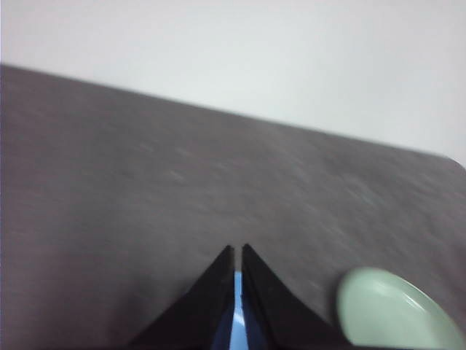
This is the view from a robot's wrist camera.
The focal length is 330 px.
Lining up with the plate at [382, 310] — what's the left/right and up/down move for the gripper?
Move the gripper 0.206 m right and 0.278 m down.
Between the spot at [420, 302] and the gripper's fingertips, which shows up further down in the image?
In the image, the spot at [420, 302] appears further down.
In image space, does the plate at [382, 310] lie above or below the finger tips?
In the photo, the plate at [382, 310] is below the finger tips.
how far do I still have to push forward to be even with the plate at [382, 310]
It's 0.275 m.
